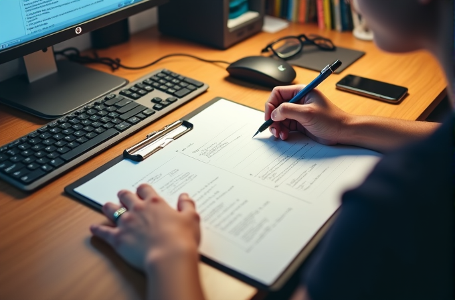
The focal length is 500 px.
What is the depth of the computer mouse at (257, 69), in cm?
112.6
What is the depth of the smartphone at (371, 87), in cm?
109.1
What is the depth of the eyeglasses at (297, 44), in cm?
132.9
